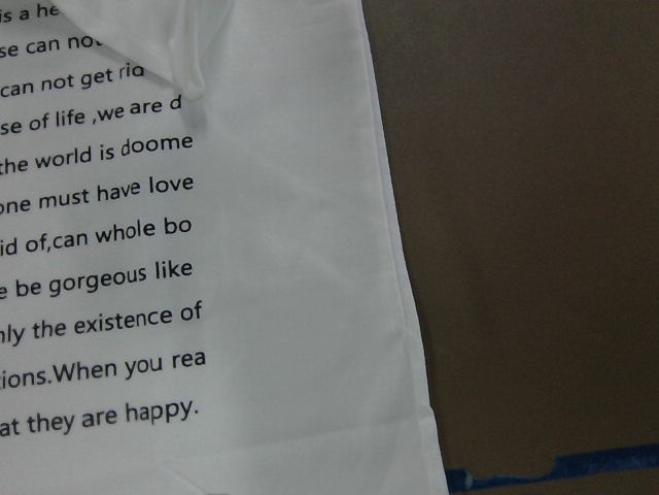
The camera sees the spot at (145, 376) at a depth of 232 mm.
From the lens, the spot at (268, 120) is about 253 mm away.
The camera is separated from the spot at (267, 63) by 259 mm.
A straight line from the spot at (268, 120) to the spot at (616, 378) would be 213 mm long.
